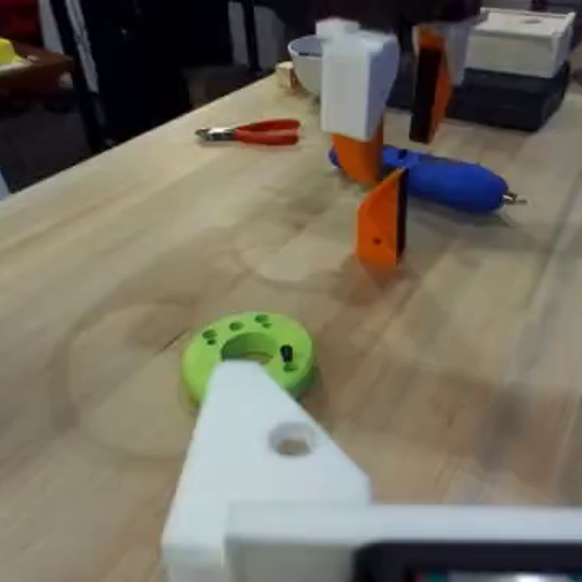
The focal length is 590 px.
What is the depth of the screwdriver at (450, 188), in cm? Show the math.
Physical size ≈ 4.5 cm
Edges: (447, 205), (456, 161)
Size in the image = √((456 − 447)² + (205 − 161)²) = 45 px
Depth = focal length × physical size ÷ size in the image = 590 × 4.5 ÷ 45 = 59.0 cm
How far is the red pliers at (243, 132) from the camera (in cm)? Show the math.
Physical size ≈ 12.8 cm
Edges: (198, 132), (296, 132)
Size in the image = 296 − 198 = 98 px
Depth = focal length × physical size ÷ size in the image = 590 × 12.8 ÷ 98 = 77.1 cm
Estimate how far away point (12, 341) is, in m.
0.440
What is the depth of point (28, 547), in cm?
30.8
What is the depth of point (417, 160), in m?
0.608
